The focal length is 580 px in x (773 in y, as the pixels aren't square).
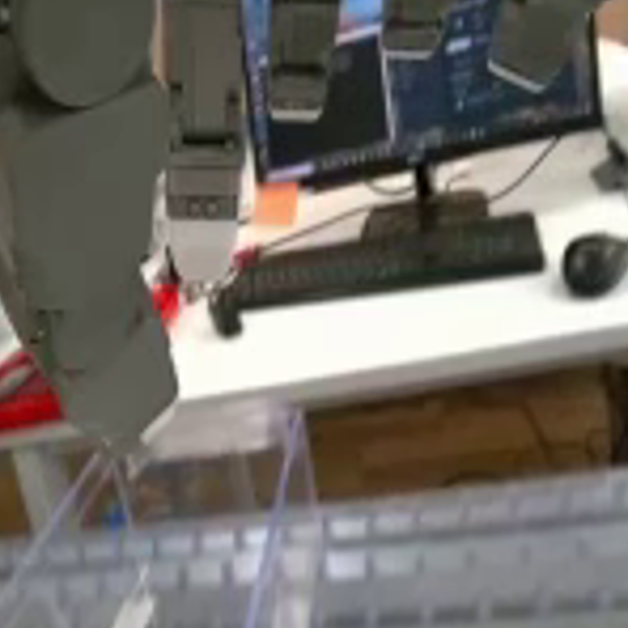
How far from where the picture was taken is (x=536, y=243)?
0.73 metres

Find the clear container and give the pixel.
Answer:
(265,591)

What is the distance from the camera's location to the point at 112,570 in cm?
32.3

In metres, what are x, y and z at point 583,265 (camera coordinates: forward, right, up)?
(0.622, 0.285, 0.040)

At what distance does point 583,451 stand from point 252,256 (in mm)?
1115

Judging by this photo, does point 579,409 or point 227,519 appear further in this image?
point 579,409

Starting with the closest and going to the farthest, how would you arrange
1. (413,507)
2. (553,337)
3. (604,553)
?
(604,553) → (413,507) → (553,337)

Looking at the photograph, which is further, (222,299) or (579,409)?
(579,409)

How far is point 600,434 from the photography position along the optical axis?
1663 millimetres

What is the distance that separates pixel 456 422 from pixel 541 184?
0.97 meters

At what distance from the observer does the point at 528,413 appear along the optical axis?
1818mm

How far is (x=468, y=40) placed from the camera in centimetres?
86.3

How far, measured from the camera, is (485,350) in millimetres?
586

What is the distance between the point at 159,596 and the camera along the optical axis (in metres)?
0.30

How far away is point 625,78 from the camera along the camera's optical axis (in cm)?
88.0

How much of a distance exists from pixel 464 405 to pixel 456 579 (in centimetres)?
171.6

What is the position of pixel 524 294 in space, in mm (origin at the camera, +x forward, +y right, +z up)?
(662, 236, 17)

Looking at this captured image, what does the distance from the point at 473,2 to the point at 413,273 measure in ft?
1.14
